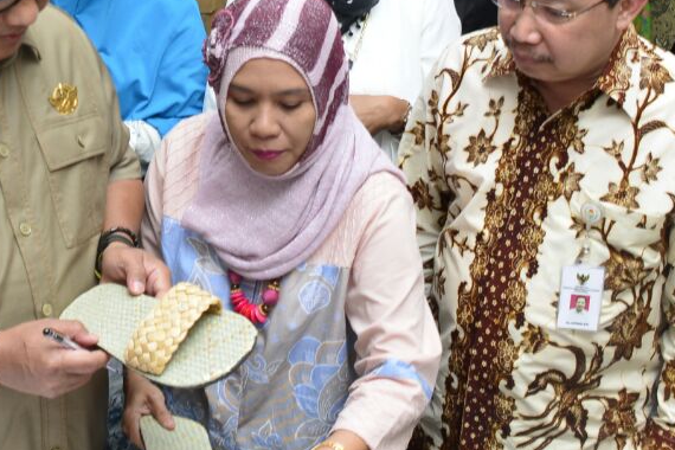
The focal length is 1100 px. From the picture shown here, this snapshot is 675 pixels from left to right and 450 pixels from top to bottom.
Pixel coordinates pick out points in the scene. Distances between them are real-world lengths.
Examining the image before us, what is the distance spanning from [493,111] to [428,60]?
649 millimetres

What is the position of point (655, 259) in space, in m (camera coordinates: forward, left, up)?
(1.80, -0.49, -0.05)

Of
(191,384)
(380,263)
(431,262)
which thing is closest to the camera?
(191,384)

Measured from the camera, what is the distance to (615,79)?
1744 mm

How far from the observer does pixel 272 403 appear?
5.63 feet

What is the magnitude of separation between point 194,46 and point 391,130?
0.46 meters

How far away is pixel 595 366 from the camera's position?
73.0 inches

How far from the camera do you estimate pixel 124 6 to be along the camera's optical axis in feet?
7.56

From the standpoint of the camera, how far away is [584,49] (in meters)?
1.70

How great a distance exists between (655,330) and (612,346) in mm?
97

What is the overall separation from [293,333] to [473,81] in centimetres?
55

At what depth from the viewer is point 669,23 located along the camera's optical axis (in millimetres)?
5234

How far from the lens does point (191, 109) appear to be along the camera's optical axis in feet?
7.69

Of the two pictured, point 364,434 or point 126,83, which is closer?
point 364,434

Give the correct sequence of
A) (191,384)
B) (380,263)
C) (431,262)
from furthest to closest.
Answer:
(431,262) > (380,263) > (191,384)

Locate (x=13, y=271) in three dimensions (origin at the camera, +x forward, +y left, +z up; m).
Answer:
(1.54, 0.46, -0.07)

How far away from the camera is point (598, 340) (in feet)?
6.01

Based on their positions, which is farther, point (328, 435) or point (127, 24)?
point (127, 24)

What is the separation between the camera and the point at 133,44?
7.56ft

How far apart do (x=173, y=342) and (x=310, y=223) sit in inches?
12.5

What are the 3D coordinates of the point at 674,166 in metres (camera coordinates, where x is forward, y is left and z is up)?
(1.74, -0.51, 0.09)

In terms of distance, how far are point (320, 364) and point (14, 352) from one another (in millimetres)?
487

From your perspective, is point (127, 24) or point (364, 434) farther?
point (127, 24)
